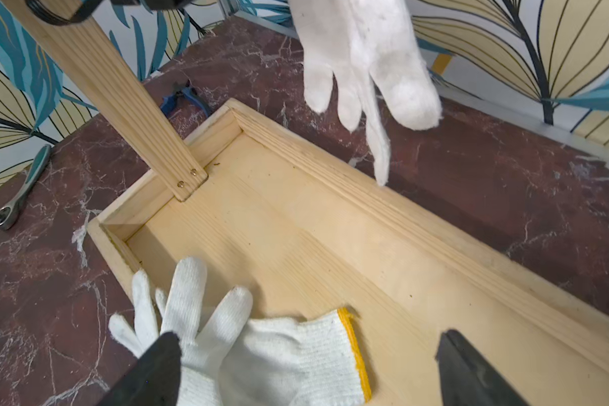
- Identify whether the glove seen at (292, 374) is left or right of the gripper in the image. Tell me briefly.
- Measured against the claw, the glove seen at (292, 374) lies left.
- Still short of the glove seen at (292, 374) after the jaws advance 7.3 cm straight ahead?
- Yes.
